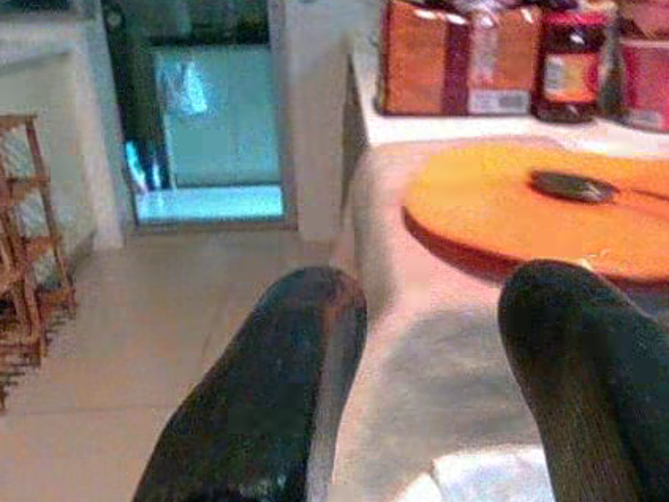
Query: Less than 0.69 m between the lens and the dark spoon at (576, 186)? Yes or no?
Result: yes
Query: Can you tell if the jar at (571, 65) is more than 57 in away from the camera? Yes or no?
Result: no
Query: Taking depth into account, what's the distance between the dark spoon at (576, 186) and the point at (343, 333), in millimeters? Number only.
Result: 324
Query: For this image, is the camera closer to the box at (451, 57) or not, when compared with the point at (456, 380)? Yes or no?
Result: no
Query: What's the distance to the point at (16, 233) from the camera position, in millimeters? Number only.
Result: 1481
